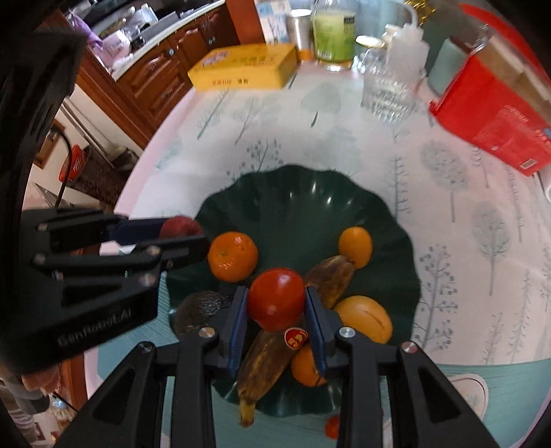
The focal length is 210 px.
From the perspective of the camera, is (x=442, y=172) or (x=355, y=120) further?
(x=355, y=120)

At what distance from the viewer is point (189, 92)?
34.7 centimetres

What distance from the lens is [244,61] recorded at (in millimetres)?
274

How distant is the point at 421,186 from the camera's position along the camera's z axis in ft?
0.676

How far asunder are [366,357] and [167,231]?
0.443ft

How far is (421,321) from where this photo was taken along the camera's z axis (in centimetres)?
16.0

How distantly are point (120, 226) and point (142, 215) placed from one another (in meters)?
0.173

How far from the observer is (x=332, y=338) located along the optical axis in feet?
0.236

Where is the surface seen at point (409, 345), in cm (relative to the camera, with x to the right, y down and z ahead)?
(5.4, 4.7, 6.2)

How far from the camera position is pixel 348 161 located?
9.11 inches

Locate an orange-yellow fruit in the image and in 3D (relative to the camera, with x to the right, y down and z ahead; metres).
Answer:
(365, 317), at (0.063, 0.064, 0.127)

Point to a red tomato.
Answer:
(277, 298)

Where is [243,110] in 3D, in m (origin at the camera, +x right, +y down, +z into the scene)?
(-0.049, -0.177, 0.291)

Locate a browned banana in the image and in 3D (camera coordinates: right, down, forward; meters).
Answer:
[265,359], at (-0.008, 0.104, 0.139)

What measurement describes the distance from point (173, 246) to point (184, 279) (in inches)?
3.85

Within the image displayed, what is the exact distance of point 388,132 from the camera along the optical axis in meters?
0.238

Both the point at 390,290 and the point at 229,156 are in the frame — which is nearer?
the point at 390,290

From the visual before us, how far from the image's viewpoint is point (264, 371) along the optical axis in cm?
13.5

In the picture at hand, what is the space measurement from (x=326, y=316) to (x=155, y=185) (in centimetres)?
28.7

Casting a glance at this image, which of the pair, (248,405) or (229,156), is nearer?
(248,405)
